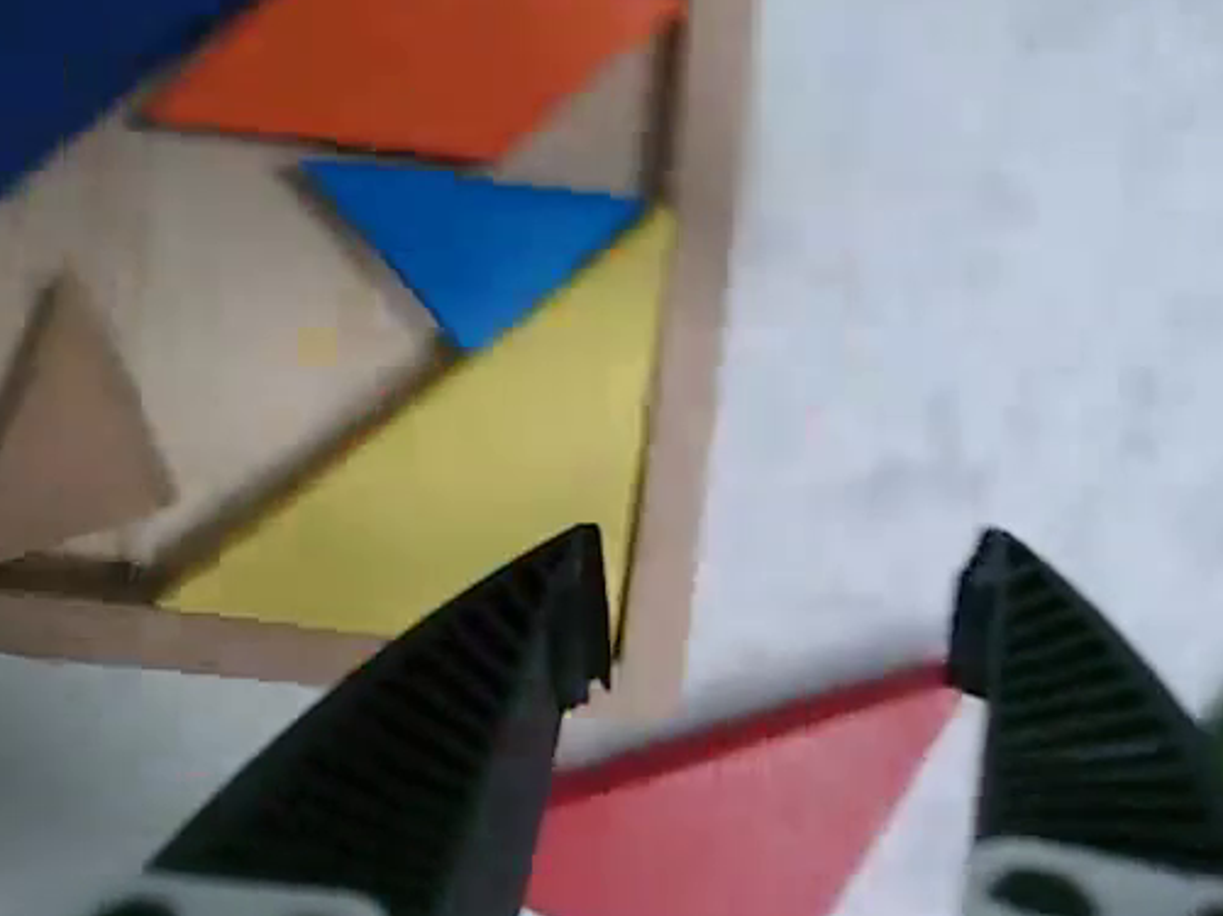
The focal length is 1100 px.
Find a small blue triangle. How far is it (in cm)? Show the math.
Pixel: (484, 247)
Edge pixels: (450, 338), (473, 176)
Apparent size = sqrt((473 - 450)**2 + (338 - 176)**2) = 164 px
Physical size ~ 2.4 cm
Distance from the camera = focal length * physical size / apparent size = 1100 * 2.4 / 164 = 16.1 cm
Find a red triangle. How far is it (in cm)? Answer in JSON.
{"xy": [706, 851], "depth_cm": 18.0}
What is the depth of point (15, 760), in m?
0.176
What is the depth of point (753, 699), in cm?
18.5
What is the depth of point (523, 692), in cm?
10.6
